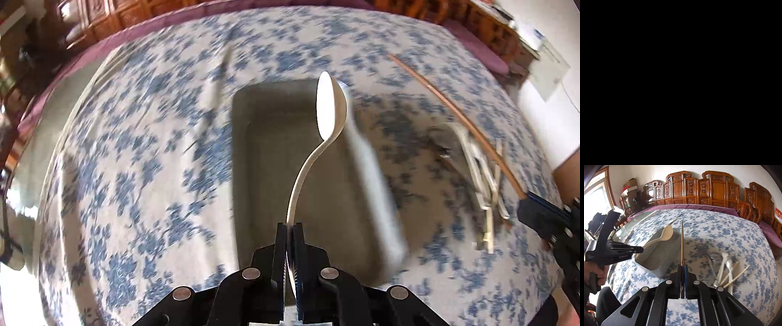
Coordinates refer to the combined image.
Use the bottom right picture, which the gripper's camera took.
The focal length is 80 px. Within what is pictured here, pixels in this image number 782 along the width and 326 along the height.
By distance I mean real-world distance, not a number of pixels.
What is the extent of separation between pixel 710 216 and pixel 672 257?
0.42m

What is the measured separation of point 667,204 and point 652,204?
0.42 meters

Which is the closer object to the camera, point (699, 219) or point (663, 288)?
point (663, 288)

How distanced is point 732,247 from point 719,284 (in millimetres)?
175

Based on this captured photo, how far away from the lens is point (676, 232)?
33.3 centimetres

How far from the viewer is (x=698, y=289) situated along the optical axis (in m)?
0.07

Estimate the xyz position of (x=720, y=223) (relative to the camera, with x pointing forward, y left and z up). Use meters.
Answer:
(0.419, -0.238, 0.158)

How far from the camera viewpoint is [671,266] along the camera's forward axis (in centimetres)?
26.3

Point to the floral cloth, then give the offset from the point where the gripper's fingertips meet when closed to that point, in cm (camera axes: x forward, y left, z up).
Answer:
(738,239), offset (18.1, -28.5, 8.4)

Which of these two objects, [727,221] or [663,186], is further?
[663,186]

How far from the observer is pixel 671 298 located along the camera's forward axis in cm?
6.5

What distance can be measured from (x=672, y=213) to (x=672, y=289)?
65.4 centimetres

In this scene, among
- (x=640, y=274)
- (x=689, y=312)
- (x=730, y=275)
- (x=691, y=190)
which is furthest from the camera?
(x=691, y=190)

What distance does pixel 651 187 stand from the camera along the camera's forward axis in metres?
1.21

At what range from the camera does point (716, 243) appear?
1.024 ft

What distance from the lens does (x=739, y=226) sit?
1.275ft

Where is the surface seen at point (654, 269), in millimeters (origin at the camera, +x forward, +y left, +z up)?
(261, 104, -76)

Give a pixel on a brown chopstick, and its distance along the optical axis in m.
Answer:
(682, 241), 0.181 m

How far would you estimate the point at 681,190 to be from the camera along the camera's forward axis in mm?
1066
